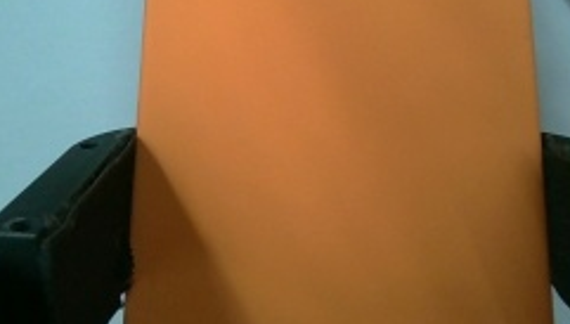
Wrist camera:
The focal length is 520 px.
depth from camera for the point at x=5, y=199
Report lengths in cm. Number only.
15.8
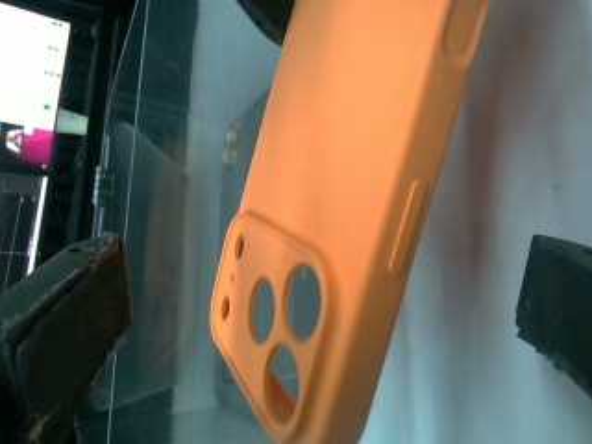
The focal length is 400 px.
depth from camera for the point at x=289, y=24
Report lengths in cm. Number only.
12.1
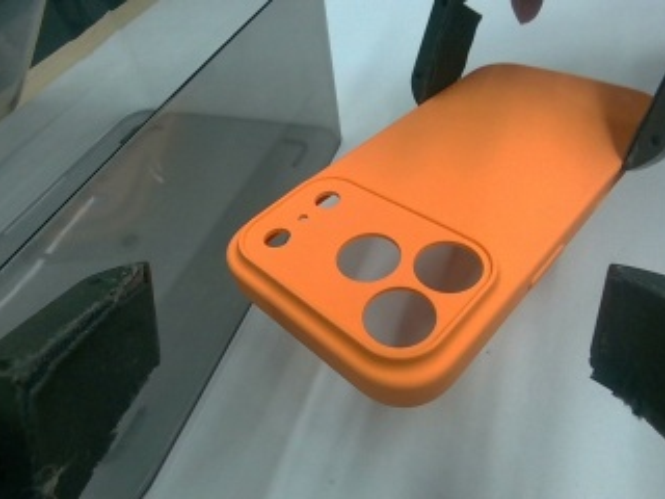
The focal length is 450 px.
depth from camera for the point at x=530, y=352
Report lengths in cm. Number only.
17.2
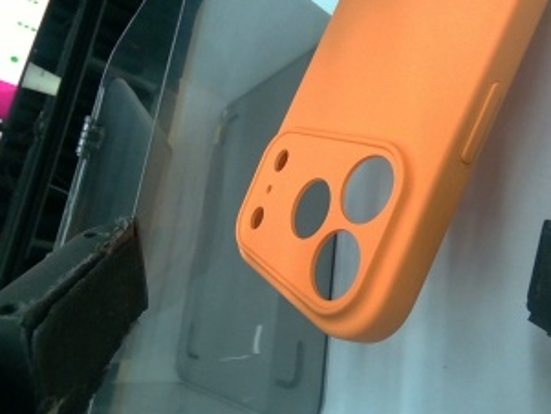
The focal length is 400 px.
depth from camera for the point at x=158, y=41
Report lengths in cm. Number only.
28.4
